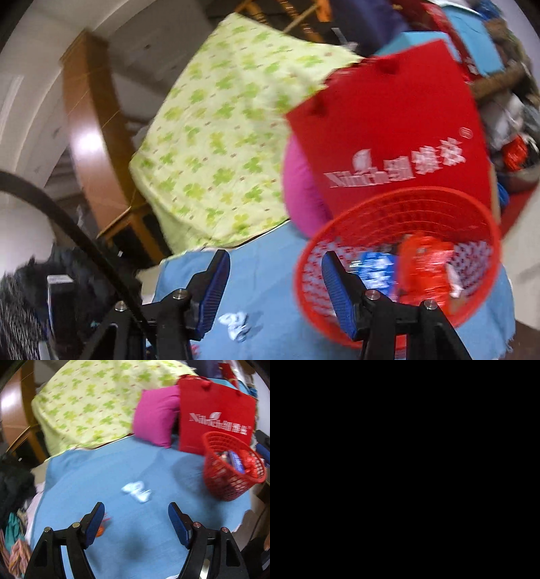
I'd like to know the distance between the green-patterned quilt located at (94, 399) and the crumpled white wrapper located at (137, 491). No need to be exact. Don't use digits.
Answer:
Nine hundred eighty millimetres.
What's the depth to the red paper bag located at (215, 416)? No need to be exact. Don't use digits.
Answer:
Two hundred sixty-one millimetres.
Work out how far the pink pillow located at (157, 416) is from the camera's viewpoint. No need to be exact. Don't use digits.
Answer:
Four hundred eighty-five millimetres.
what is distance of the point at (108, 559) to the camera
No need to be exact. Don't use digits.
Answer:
One hundred seventy-two millimetres.
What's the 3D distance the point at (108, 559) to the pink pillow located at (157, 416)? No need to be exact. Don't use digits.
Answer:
Five hundred ninety-five millimetres.
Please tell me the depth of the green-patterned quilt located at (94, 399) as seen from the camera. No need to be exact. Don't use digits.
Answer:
Eight hundred two millimetres.
